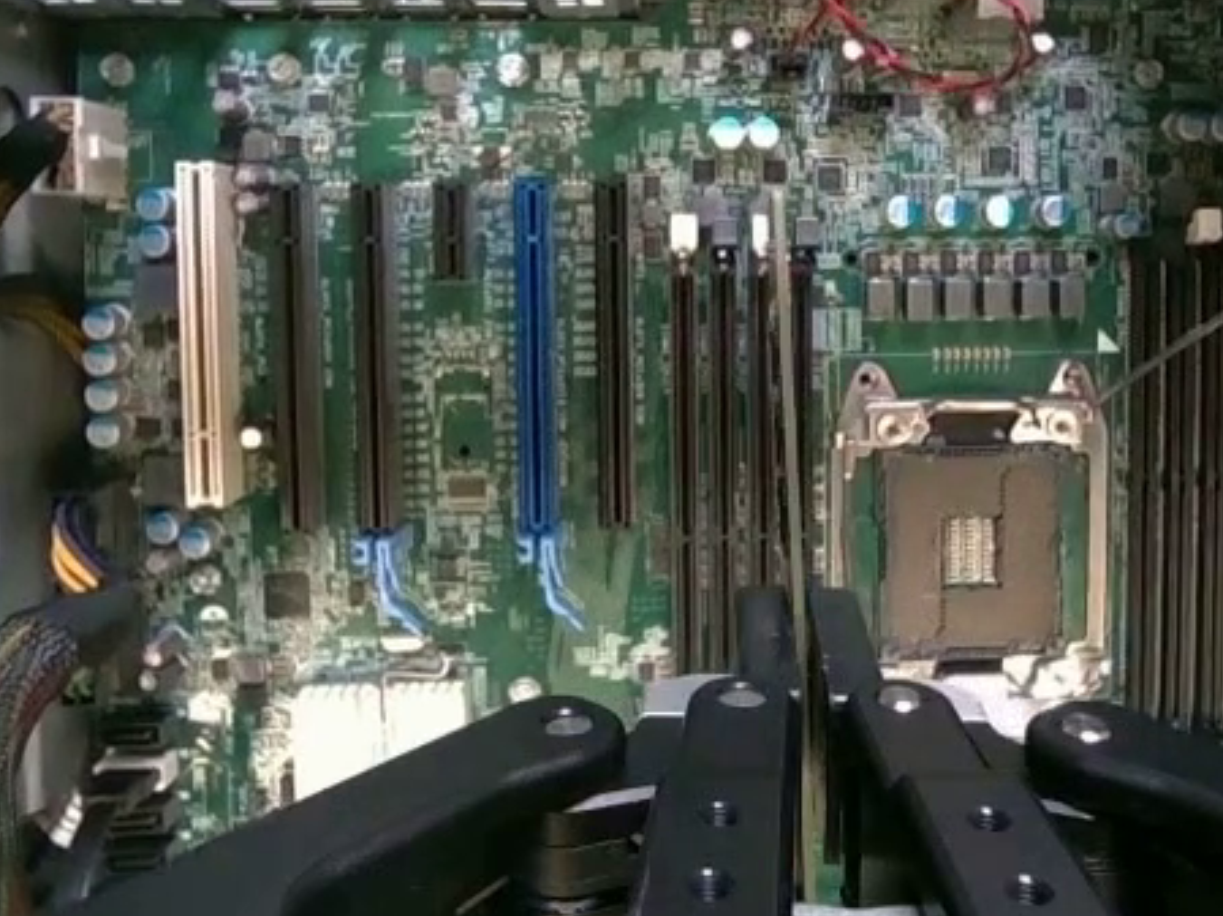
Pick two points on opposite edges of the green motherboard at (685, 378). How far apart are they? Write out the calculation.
Actual size ≈ 27.4 cm
Edge pixels: (103, 437), (1139, 332)
Apparent size = √((1139 - 103)² + (437 - 332)²) = 1041 px
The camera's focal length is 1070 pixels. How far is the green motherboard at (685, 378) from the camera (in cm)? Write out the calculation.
Distance = focal length · actual size / apparent size = 1070 · 27.4 / 1041 = 28.2 cm
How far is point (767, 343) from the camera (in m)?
0.284
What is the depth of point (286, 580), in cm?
28.2
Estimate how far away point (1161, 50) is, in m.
0.292
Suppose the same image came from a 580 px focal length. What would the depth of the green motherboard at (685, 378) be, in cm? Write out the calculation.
Distance = focal length · actual size / apparent size = 580 · 27.4 / 1041 = 15.3 cm
